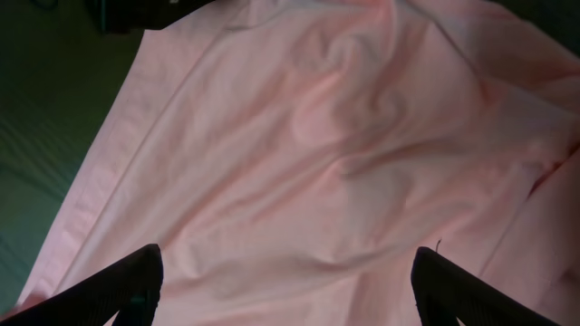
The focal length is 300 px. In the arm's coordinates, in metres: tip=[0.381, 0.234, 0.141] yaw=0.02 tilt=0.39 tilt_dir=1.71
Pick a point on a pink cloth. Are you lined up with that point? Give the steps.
Pink cloth: pixel (335, 132)
Going straight down, the gripper lands at: (296, 196)
Error right in the image ~ 0.032 m
Error up in the image ~ 0.053 m
Image right, in the arm's axes = (cos(yaw), sin(yaw)) = (cos(0.02), sin(0.02)) = (1.000, 0.020)
Image up, in the arm's axes = (-sin(yaw), cos(yaw)) = (-0.020, 1.000)
Move = error right * image right + error up * image up = 0.032 * (1.000, 0.020) + 0.053 * (-0.020, 1.000) = (0.031, 0.054) m
New position = tip + move = (0.381, 0.234) + (0.031, 0.054) = (0.412, 0.288) m
Length of the move = sqrt(0.031**2 + 0.054**2) = 0.062 m
Lined up (within 0.02 m)? 0.062 >= 0.02, so no
